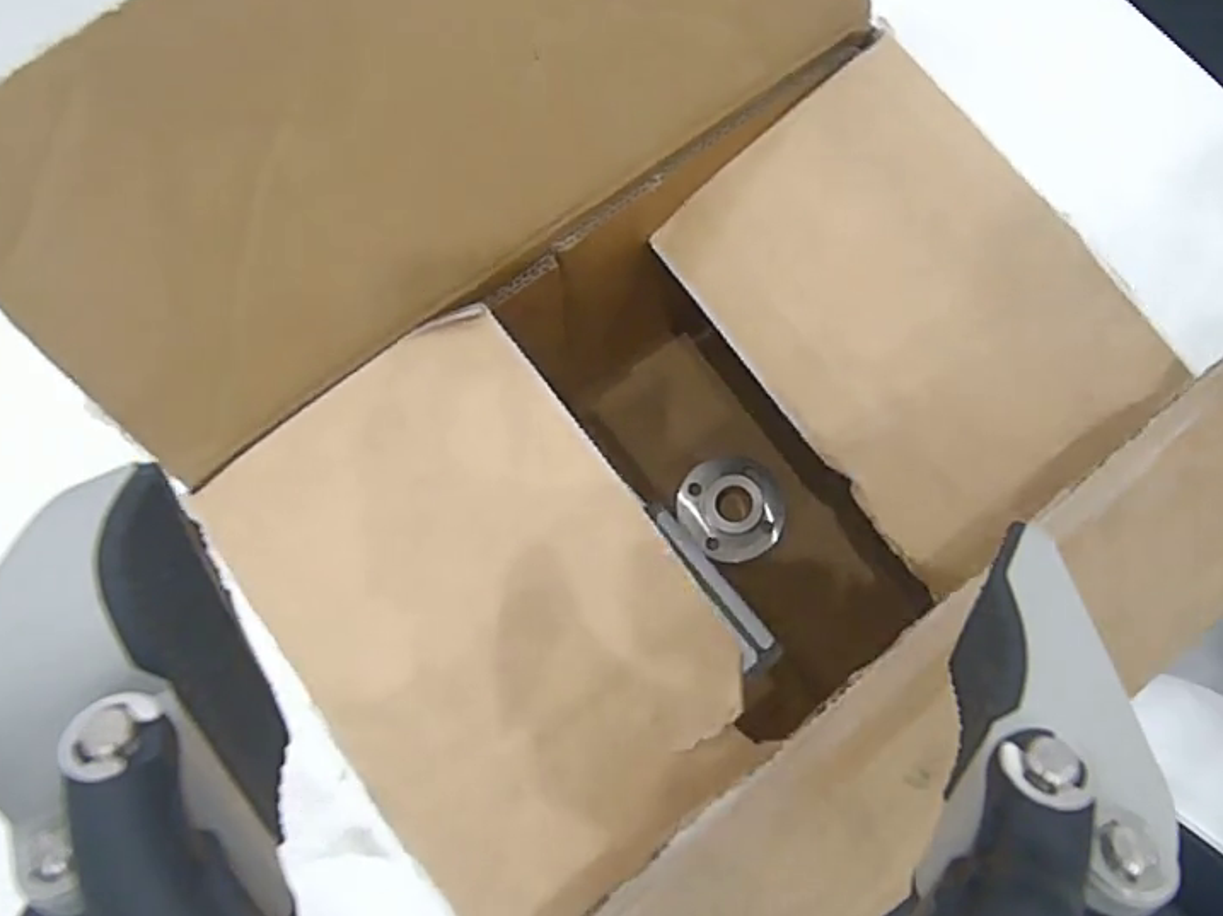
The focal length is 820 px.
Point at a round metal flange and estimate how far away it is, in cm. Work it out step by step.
Location: (732, 504)
Edge pixels: (699, 466), (769, 550)
Apparent size = sqrt((769 - 699)**2 + (550 - 466)**2) = 109 px
Real size ~ 5.5 cm
Depth = focal length * real size / apparent size = 820 * 5.5 / 109 = 41.4 cm
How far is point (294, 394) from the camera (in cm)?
27.0
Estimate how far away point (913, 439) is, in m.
0.299
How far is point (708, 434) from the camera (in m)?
0.433
